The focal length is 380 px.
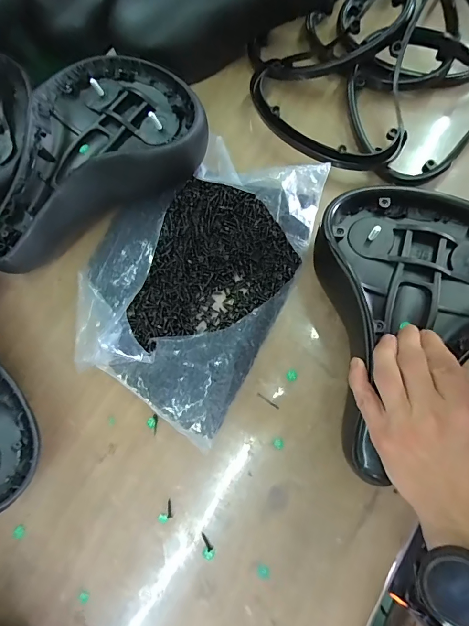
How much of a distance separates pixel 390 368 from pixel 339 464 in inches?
4.46

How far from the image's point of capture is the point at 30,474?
0.305 m

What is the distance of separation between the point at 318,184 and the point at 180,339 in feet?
0.675

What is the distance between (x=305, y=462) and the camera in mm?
335

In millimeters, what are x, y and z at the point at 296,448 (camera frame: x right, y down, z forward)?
(56, 122, 339)

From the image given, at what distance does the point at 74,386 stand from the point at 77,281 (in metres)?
0.106

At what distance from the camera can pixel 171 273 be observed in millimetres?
377

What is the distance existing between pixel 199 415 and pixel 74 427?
11.7cm

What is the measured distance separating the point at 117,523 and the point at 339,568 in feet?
0.632

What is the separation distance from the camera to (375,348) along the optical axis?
0.927 ft

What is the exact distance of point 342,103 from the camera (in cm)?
43.3

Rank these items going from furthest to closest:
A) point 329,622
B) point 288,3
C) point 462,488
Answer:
1. point 288,3
2. point 329,622
3. point 462,488

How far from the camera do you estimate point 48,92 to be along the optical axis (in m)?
0.378

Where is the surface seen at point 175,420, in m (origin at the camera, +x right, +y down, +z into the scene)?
(-0.054, 0.097, 0.342)

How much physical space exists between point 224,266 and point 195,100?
0.503 ft

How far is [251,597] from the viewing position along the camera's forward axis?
31.1 centimetres

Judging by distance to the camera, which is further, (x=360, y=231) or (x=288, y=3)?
(x=288, y=3)

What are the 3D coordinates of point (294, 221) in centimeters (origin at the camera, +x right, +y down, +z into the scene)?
(6.0, -9.2, 37.9)

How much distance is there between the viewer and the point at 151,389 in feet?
1.138

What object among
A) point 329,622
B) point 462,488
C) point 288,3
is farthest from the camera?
point 288,3

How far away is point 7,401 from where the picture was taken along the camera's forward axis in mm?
308

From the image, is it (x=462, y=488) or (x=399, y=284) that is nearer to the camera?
(x=462, y=488)

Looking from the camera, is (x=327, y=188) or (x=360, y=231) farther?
(x=327, y=188)
